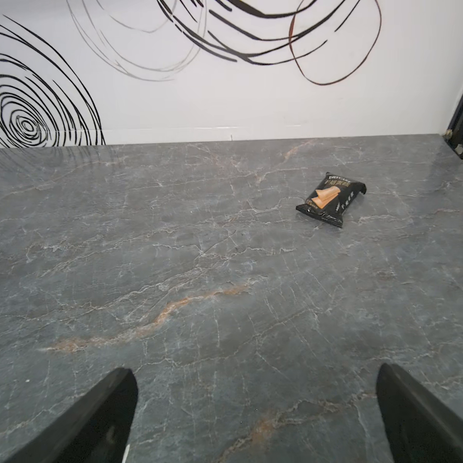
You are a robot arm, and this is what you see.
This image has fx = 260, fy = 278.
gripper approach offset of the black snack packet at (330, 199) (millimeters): 204
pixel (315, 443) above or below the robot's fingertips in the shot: below
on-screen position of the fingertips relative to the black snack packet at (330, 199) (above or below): below
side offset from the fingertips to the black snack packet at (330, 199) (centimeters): 7.9 to the right
